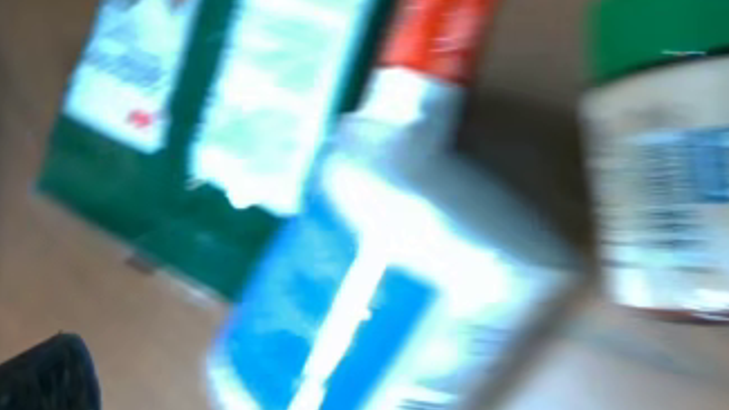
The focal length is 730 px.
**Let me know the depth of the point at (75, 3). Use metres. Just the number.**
0.344

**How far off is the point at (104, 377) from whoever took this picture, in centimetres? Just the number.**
32.9

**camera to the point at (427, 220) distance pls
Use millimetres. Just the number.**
184

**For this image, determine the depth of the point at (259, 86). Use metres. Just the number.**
0.278

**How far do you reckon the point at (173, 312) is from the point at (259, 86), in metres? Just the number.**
0.101

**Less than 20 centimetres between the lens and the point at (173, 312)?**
No

